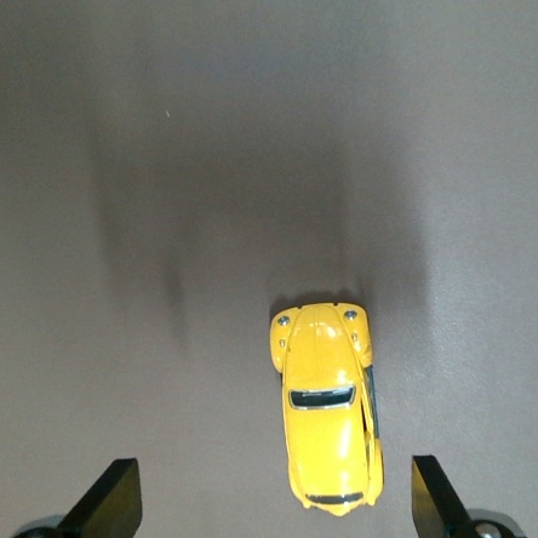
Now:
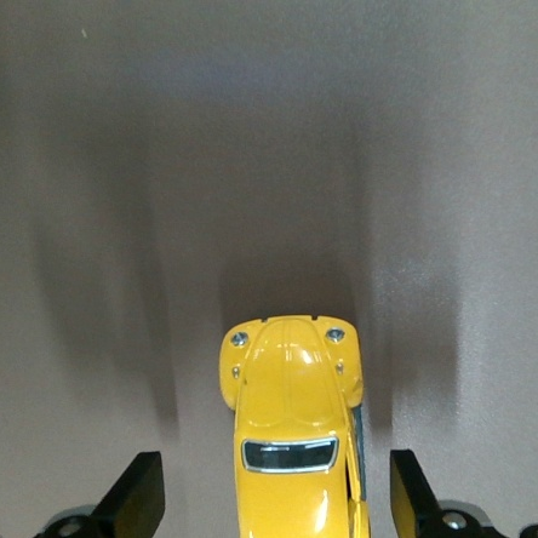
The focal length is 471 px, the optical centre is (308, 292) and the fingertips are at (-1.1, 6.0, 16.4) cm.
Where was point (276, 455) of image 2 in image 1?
[312, 398]
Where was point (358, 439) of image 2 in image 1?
[370, 392]
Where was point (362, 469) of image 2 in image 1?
[375, 413]
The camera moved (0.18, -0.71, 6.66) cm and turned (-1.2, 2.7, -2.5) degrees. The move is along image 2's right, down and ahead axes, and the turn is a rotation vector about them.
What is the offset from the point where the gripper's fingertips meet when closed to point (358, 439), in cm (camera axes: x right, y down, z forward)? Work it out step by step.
Same point in image 1: (370, 392)
Lens distortion: small
With the camera's turn undone = (370, 392) rotated by (1.2, -2.7, 2.5) degrees = (343, 383)
Shift in y = 383 − 439 = -56 px
Pixels from centre = 383 − 292 = 91 px
Depth = (focal length × move down − pixels from centre × move ahead) ÷ shift = (471 × (-0.71) − 91 × 6.66) ÷ (-56) = (-334.41 − 606.06) ÷ (-56) = -940.47 ÷ (-56) = 16.8 cm
Right of the camera = (x − centre x) × depth ÷ focal length = (358 − 308) × 16.8 ÷ 471 = 1.8 cm
Down from the camera = (y − centre y) × depth ÷ focal length = (439 − 292) × 16.8 ÷ 471 = 5.2 cm
From the fingertips = (right, down, depth) − fingertips = (1.8, 5.2, 16.8) − (-1.1, 6.0, 16.4) = (2.9, -0.8, 0.4) cm
Would closing now pinch that exact spot? maybe
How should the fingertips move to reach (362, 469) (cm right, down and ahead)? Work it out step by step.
Same point in image 1: (375, 413)
Lens distortion: small
With the camera's turn undone = (375, 413) rotated by (1.2, -2.7, 2.5) degrees = (347, 404)
Shift in y = 404 − 469 = -65 px
Pixels from centre = 404 − 292 = 112 px
Depth = (focal length × move down − pixels from centre × move ahead) ÷ shift = (471 × (-0.71) − 112 × 6.66) ÷ (-65) = (-334.41 − 745.92) ÷ (-65) = -1080.33 ÷ (-65) = 16.6 cm
Right of the camera = (x − centre x) × depth ÷ focal length = (362 − 308) × 16.6 ÷ 471 = 1.9 cm
Down from the camera = (y − centre y) × depth ÷ focal length = (469 − 292) × 16.6 ÷ 471 = 6.2 cm
From the fingertips = (right, down, depth) − fingertips = (1.9, 6.2, 16.6) − (-1.1, 6.0, 16.4) = (3.0, 0.2, 0.2) cm
Would closing now pinch that exact spot? maybe
